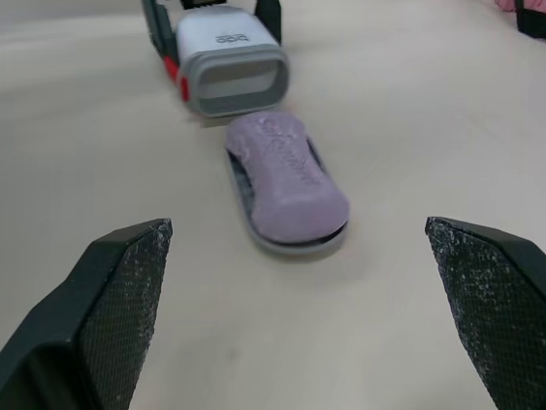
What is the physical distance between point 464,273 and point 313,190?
0.100m

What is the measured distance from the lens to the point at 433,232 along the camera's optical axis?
103 mm

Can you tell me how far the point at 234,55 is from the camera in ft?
0.738

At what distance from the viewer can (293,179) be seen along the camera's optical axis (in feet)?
0.607

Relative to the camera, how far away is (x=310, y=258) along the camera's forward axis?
190 mm

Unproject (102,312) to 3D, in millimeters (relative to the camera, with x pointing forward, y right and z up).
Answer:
(62, -28, -18)

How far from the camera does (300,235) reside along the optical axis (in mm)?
179

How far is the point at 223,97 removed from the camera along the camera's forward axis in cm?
24.6

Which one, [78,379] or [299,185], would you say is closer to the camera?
[78,379]

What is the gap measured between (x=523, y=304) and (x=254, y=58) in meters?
0.200

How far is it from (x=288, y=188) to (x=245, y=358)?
78 millimetres

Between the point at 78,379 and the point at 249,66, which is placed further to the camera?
the point at 249,66

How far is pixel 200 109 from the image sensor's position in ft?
0.786

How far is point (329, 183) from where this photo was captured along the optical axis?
190 millimetres

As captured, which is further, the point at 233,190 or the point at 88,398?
the point at 233,190

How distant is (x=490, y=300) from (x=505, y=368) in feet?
0.042

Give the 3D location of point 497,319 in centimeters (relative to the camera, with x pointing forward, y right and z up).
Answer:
(7.5, 4.4, -2.2)
